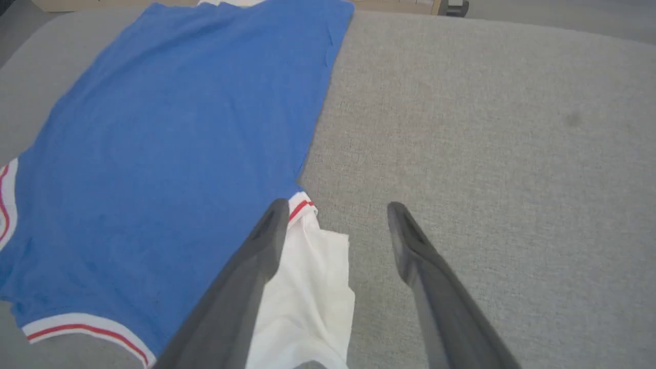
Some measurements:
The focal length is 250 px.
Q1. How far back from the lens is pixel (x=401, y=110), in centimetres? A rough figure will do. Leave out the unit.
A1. 25

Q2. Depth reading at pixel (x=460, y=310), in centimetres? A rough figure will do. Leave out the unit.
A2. 6

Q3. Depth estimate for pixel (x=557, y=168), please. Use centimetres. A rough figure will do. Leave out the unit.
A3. 21

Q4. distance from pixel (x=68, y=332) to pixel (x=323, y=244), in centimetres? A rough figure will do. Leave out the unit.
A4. 26

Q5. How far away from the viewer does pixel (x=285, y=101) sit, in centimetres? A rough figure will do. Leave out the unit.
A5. 27

